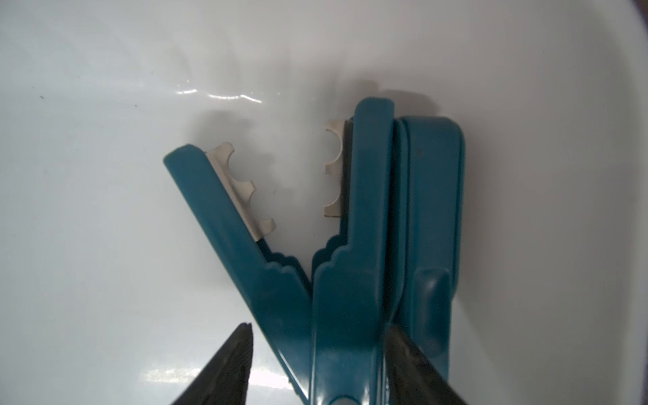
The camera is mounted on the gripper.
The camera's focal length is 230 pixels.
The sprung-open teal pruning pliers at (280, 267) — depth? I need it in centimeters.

About 9.7 cm.

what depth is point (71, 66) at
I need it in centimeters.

About 9.6 cm.

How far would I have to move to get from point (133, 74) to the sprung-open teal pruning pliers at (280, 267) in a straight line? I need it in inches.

About 4.0 in.

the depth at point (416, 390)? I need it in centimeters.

About 6.6 cm.

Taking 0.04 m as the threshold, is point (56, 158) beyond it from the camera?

Yep.

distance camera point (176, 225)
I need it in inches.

About 4.4 in.

